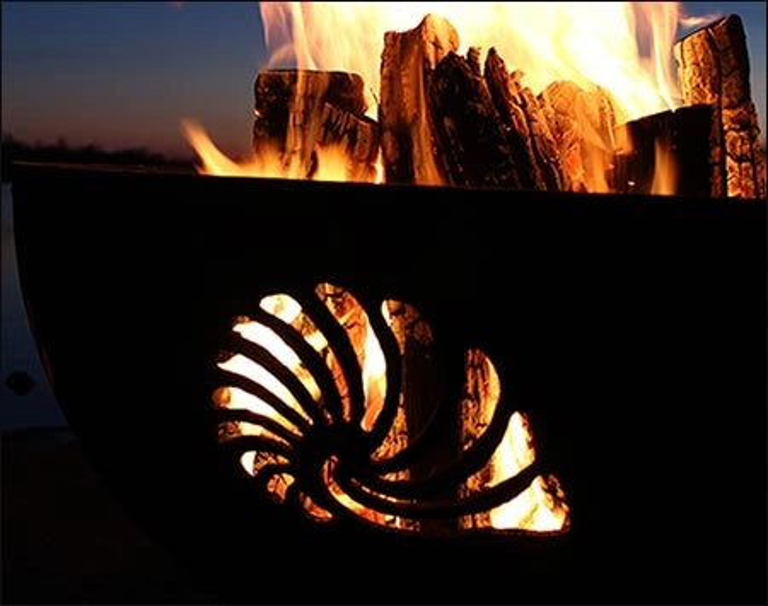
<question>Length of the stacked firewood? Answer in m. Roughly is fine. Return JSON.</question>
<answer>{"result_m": 0.6}</answer>
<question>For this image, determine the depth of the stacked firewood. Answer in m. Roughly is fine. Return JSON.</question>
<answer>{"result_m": 1.7}</answer>
